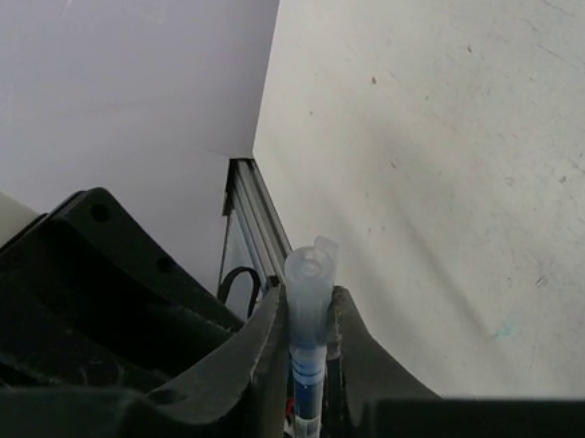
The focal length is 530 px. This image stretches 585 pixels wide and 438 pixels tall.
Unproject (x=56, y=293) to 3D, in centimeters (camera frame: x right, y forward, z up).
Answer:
(-8.5, 19.4, -2.7)

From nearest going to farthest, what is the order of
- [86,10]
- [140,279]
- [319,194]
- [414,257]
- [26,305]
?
[26,305], [140,279], [414,257], [319,194], [86,10]

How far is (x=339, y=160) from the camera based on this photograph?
0.426m

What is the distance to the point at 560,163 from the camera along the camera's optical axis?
0.213 meters

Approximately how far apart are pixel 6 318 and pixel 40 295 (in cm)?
1.6

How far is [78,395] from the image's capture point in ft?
0.116

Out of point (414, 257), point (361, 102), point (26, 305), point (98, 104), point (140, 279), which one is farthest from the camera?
point (98, 104)

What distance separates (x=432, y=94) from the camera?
0.302 m

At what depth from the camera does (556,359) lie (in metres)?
0.212

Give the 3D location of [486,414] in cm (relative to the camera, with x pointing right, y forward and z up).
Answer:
(1.3, 3.2, -1.3)

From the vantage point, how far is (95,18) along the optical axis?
0.588 metres

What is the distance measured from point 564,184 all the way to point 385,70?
17.7 centimetres

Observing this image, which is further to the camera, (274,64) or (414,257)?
(274,64)

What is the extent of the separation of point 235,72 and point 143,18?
0.403 feet

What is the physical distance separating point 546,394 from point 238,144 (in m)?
0.578

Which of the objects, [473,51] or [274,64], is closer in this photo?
[473,51]

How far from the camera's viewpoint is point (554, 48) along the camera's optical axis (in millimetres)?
216

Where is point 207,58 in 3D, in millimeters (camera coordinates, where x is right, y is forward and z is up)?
(-101, 649, 194)

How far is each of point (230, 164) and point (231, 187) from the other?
0.037 m

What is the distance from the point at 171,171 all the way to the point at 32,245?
0.543 metres

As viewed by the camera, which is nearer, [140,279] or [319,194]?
[140,279]

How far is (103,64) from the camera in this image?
0.620 meters

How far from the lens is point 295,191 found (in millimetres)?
525
